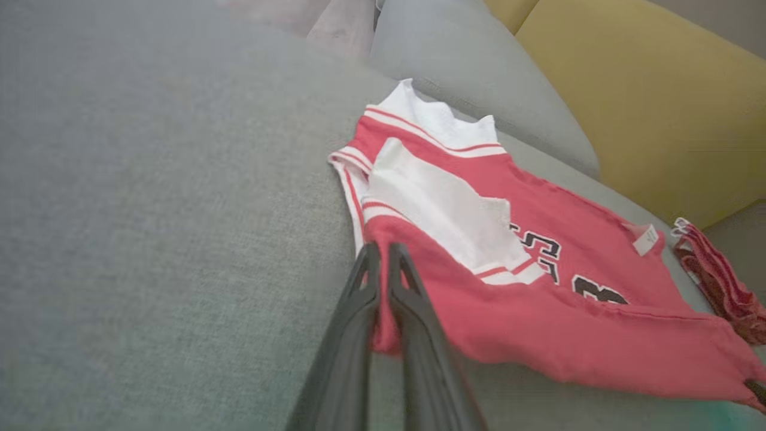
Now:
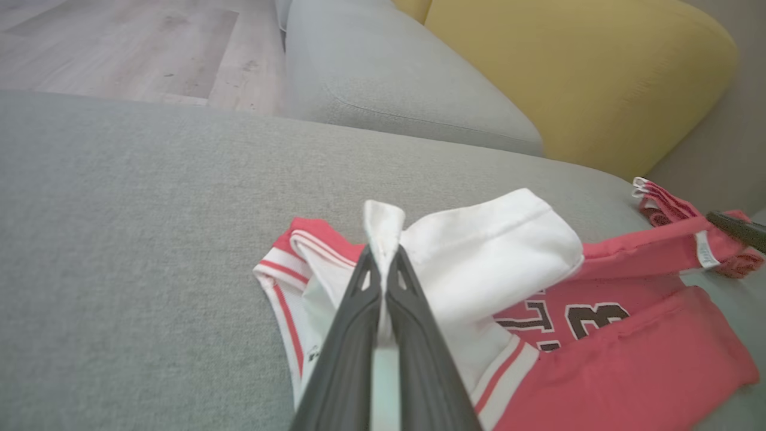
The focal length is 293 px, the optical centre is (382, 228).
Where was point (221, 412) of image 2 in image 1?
[289, 227]
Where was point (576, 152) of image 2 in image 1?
[629, 190]
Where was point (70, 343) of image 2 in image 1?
[196, 148]
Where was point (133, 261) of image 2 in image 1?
[247, 116]
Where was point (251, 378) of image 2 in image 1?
[314, 217]
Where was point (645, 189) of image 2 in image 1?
[685, 230]
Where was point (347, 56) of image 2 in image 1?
[435, 39]
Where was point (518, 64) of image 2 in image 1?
[596, 93]
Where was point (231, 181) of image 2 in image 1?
[325, 92]
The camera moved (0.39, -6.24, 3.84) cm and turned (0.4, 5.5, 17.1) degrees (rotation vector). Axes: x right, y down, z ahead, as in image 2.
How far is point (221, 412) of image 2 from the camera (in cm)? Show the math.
Match in image 1: (289, 227)
Lens distortion: small
With the camera's turn undone = (289, 227) rotated by (-0.4, -5.5, -17.1) degrees = (262, 262)
Shift in y = 262 - 412 = -150 px
Pixels from centre = 262 - 228 = 34 px
Depth = (focal length · move down - pixels from centre · move ahead) / shift = (293 · (-6.24) - 34 · 3.84) / (-150) = (-1828.32 - 130.56) / (-150) = -1958.88 / (-150) = 13.1 cm
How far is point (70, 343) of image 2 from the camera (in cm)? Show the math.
Match in image 1: (196, 148)
Lens distortion: too large to triangulate
Depth by eye ≈ 12.5 cm
